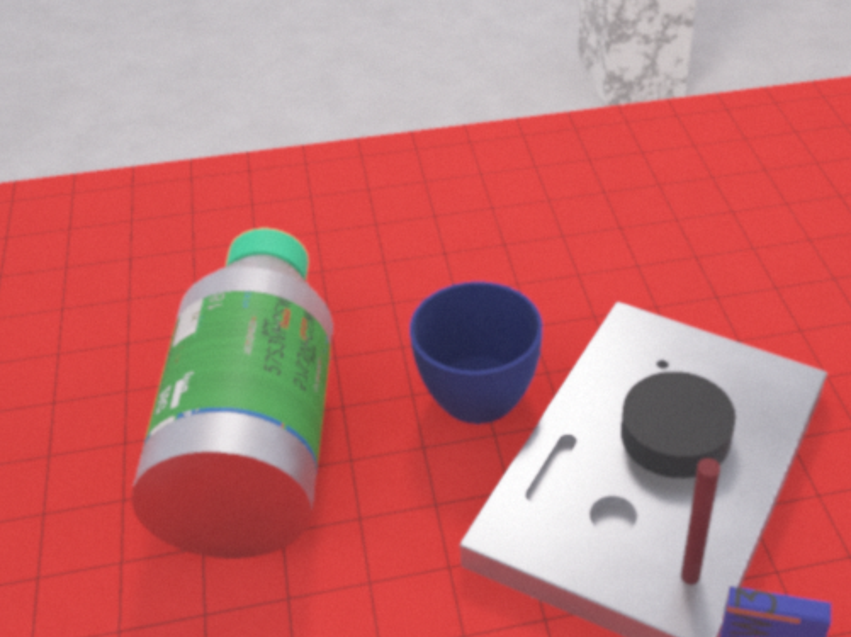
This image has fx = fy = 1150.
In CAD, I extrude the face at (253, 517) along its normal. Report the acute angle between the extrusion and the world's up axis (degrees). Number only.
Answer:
90
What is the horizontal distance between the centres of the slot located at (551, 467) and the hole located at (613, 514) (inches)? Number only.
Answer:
1
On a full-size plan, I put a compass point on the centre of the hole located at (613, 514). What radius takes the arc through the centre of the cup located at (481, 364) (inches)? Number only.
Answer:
3
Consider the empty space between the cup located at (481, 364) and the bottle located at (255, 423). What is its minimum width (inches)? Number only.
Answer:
1
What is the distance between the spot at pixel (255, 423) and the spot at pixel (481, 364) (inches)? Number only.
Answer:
4
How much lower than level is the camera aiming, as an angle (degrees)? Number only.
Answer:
44
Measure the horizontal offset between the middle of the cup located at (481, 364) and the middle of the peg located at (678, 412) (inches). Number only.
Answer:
3
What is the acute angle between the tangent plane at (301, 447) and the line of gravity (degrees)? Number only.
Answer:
24
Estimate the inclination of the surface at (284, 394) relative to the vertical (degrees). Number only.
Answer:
46
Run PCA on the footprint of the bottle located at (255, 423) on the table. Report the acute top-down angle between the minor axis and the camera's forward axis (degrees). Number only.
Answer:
89
